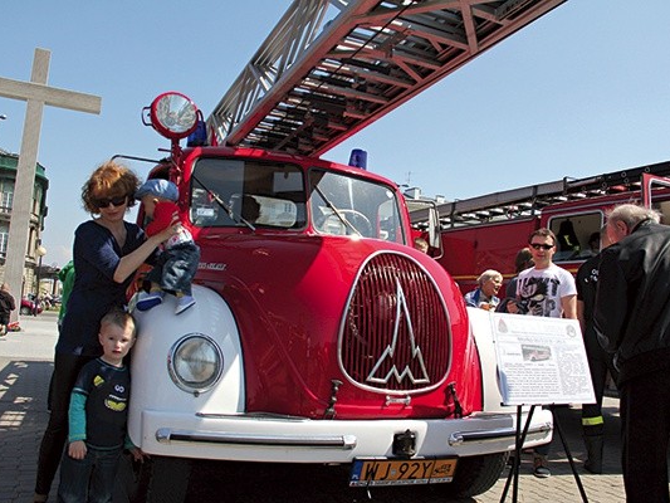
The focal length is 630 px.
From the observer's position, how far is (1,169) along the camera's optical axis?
57.7 metres

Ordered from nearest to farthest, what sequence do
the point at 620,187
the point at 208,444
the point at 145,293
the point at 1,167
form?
the point at 208,444
the point at 145,293
the point at 620,187
the point at 1,167

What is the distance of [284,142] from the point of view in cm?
734

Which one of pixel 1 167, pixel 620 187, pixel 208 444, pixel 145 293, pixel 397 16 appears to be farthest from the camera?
pixel 1 167

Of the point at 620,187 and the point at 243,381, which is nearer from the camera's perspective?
the point at 243,381

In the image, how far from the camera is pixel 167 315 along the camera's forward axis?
3.09 metres

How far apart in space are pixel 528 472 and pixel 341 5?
4.21 m

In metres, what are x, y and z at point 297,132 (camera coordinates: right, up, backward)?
(-0.42, 1.32, -7.04)

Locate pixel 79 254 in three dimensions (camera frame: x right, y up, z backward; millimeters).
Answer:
(-1276, -16, -3203)

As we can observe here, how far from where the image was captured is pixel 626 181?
7324mm

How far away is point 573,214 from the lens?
294 inches

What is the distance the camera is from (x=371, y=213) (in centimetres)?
487

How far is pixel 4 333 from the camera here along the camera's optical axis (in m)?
16.0

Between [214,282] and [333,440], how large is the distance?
1192mm

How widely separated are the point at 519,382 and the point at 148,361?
177cm

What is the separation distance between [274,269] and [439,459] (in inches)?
49.8

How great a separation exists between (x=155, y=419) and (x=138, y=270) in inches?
45.3

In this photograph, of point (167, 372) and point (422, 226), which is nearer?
point (167, 372)

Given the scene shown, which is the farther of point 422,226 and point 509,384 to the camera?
point 422,226

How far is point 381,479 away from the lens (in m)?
2.98

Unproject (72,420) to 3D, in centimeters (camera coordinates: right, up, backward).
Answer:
(-121, -78, -295)

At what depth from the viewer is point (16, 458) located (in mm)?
4601

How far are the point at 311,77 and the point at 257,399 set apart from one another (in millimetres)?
3980
